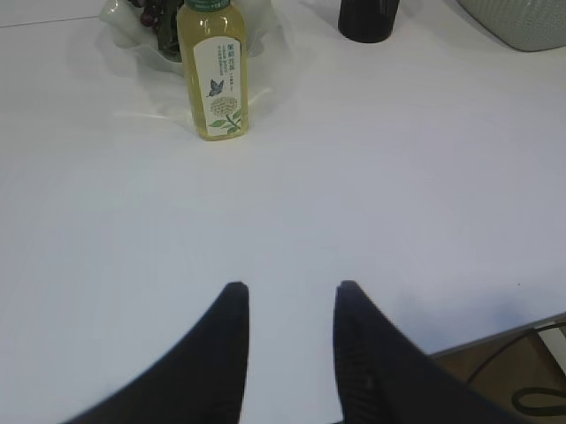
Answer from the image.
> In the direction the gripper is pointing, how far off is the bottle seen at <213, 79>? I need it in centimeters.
33.7 cm
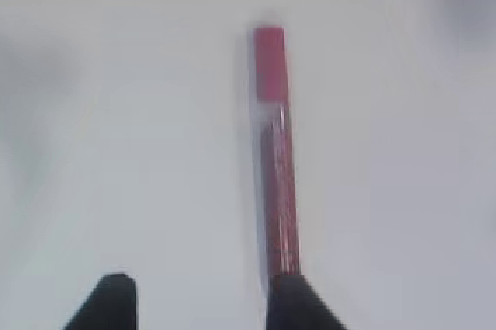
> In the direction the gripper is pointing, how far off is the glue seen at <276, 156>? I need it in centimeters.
17.3 cm
